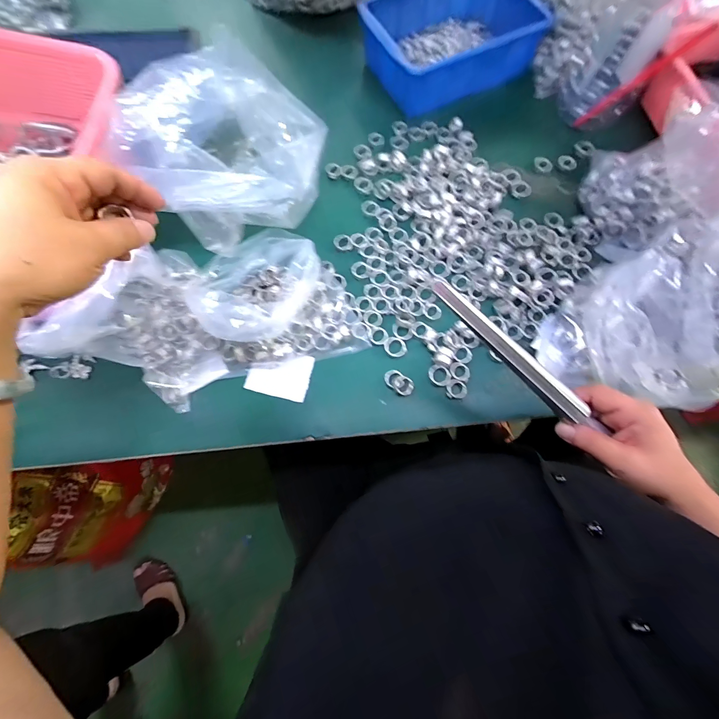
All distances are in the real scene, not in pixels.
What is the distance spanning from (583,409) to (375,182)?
1.261 feet

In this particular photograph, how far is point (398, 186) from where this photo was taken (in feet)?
1.436

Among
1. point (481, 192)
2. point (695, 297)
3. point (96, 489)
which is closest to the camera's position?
point (695, 297)

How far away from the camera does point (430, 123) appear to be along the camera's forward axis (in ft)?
1.566

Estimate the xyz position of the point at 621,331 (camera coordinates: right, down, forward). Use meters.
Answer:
(0.261, -0.028, 0.314)

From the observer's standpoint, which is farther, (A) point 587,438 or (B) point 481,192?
(B) point 481,192

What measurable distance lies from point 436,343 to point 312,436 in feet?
0.592

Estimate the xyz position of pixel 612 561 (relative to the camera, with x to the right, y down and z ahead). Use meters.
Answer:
(0.141, 0.112, 0.176)

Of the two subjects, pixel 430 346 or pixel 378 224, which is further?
pixel 378 224

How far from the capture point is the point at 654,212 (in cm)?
37.7

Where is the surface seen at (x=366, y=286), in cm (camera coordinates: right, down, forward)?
(0.9, -9.3, 40.4)

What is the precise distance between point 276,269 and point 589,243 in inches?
15.98

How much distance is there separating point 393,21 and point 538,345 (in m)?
0.562

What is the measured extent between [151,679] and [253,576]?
0.345 meters

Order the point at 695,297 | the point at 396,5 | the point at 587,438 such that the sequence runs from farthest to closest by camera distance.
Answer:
the point at 396,5, the point at 695,297, the point at 587,438

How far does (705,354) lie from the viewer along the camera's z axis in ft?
1.043

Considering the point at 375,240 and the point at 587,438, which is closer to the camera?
the point at 587,438

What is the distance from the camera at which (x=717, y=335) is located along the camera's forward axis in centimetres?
32.3

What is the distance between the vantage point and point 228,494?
974mm

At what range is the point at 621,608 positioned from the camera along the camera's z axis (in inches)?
6.14

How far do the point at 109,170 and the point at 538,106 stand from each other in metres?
0.581

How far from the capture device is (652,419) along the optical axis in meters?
0.261

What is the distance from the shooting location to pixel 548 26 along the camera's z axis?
448mm
